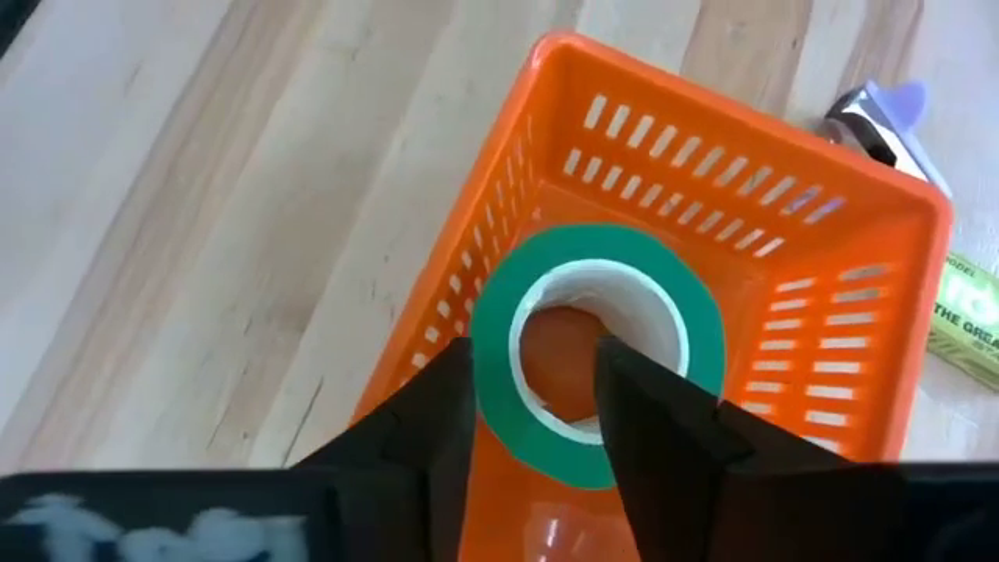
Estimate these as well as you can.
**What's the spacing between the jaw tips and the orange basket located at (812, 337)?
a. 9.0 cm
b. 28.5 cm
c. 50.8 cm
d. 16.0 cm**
a

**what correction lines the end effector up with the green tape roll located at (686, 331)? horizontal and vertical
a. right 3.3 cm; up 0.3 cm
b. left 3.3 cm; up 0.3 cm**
a

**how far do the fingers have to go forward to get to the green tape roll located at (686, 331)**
0.9 cm.

